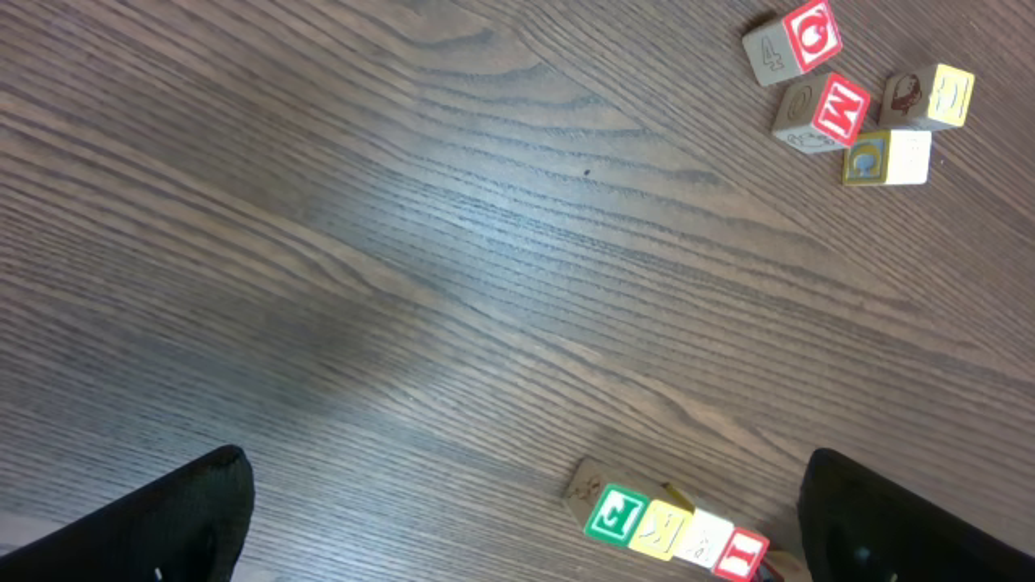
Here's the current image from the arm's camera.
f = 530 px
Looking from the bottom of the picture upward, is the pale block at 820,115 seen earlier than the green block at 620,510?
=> no
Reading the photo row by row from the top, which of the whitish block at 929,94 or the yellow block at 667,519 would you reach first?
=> the whitish block
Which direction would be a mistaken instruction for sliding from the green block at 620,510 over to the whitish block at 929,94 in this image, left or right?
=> left
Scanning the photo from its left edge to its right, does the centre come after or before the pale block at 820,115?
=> before
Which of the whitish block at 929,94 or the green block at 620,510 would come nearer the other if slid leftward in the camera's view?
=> the whitish block
